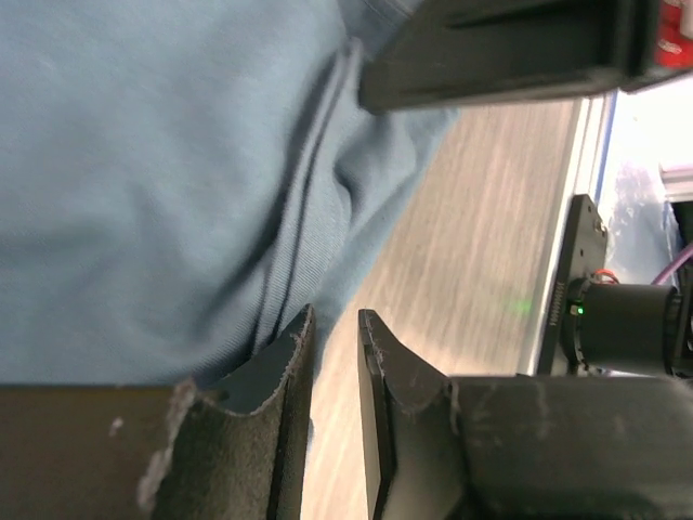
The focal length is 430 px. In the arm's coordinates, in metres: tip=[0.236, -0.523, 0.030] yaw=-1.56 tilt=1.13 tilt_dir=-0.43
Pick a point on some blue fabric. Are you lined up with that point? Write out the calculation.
Blue fabric: at (200, 183)
Where the gripper would land, going straight down: (322, 313)
Offset right in the image ≈ -0.050 m
Offset up in the image ≈ 0.039 m
Image right, in the arm's axes = (cos(yaw), sin(yaw)) = (cos(-1.56), sin(-1.56)) = (0.011, -1.000)
Image up, in the arm's axes = (-sin(yaw), cos(yaw)) = (1.000, 0.011)
Move = offset right × image right + offset up × image up = -0.050 × (0.011, -1.000) + 0.039 × (1.000, 0.011) = (0.038, 0.050) m
Target = tip + move = (0.236, -0.523) + (0.038, 0.050) = (0.274, -0.473) m
Length of the move = √(0.038² + 0.050²) = 0.063 m
Lined up (within 0.02 m)? 0.063 ≥ 0.02, so no
